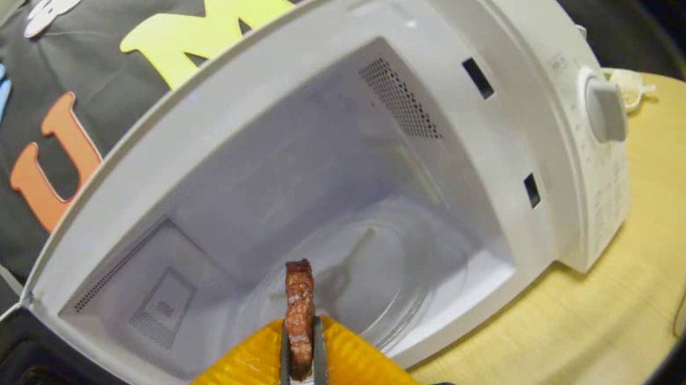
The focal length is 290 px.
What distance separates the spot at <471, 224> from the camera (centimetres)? 20.3
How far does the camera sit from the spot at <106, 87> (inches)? 15.1
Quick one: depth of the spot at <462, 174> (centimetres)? 16.3
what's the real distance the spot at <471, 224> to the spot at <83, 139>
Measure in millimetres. 658
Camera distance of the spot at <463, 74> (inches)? 4.8
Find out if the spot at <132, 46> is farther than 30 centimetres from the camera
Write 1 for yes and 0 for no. 1
